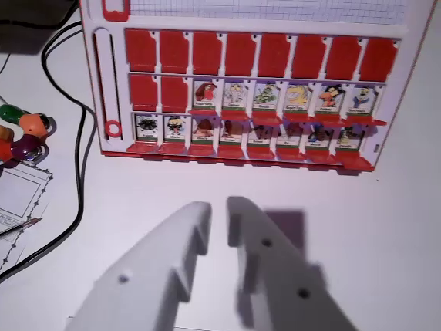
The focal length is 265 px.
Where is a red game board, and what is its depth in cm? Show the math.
Pixel: (94, 77)
Endpoints: (91, 85), (405, 85)
Span in the image = 405 - 91 = 314 px
Actual span ≈ 30.6 cm
Distance from the camera = focal length * actual span / span in the image = 265 * 30.6 / 314 = 25.8 cm
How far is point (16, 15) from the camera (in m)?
0.384
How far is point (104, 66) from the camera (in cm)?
26.6
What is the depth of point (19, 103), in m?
0.345
